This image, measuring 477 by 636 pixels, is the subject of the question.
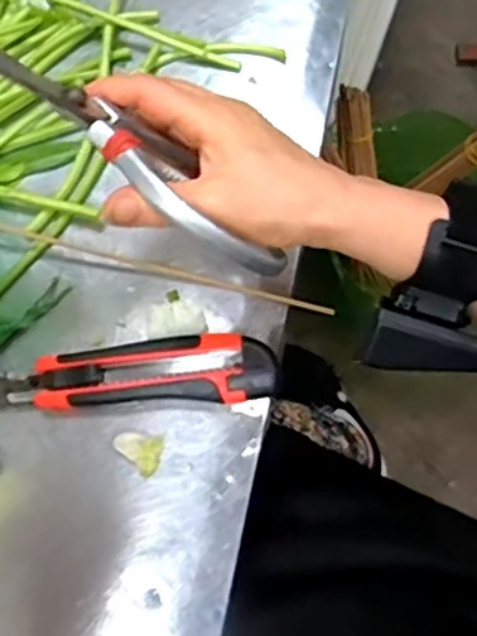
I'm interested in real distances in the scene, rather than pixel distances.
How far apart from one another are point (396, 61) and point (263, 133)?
947 mm

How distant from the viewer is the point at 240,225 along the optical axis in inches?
13.59

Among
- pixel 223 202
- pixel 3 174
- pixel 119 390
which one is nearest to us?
pixel 223 202

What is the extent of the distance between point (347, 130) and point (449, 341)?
527mm

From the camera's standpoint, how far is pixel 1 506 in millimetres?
460

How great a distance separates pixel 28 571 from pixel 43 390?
0.335ft

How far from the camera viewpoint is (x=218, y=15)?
1.655 feet

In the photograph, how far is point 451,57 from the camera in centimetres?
116.0

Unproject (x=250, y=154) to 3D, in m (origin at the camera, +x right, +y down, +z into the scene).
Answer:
(0.006, -0.078, 0.340)

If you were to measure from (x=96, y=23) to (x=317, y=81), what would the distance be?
0.536 feet

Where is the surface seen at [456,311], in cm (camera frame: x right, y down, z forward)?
(11.2, -0.4, 36.8)

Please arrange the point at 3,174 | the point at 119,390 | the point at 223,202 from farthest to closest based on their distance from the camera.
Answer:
the point at 3,174 > the point at 119,390 > the point at 223,202

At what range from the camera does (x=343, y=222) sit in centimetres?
34.5

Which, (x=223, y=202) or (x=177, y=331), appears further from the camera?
(x=177, y=331)

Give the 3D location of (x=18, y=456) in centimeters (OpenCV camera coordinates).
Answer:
(-12.8, 7.9, 46.1)

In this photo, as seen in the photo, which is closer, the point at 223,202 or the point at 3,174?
the point at 223,202

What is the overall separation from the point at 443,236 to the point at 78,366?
0.746 feet

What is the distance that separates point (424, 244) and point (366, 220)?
3.0 cm

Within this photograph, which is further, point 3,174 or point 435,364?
point 3,174

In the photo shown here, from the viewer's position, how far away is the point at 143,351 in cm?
45.0

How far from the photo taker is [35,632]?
0.45m

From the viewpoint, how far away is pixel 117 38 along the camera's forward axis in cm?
50.7

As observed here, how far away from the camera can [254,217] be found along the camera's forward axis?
13.56 inches
